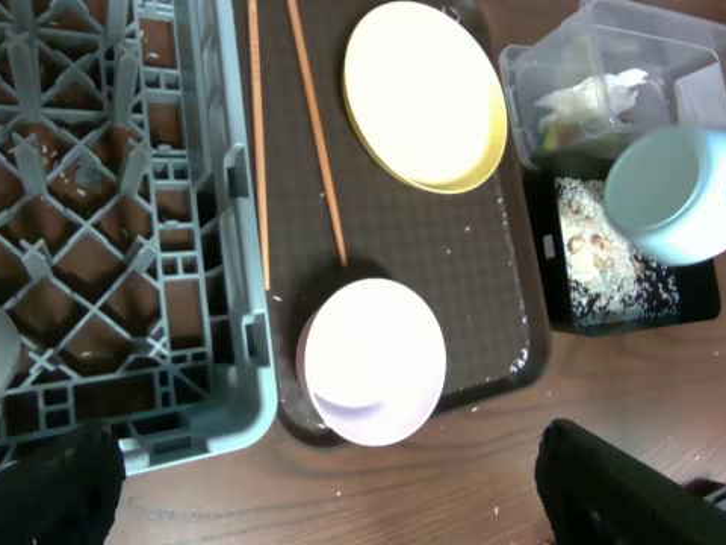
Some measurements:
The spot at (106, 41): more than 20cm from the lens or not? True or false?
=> True.
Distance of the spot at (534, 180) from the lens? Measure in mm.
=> 540mm.
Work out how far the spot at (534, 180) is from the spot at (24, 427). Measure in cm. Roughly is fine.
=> 50cm.
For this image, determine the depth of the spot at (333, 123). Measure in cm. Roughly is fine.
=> 42cm.
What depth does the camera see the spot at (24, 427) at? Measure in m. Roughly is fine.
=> 0.27m.
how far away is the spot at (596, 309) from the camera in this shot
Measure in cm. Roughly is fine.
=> 56cm.
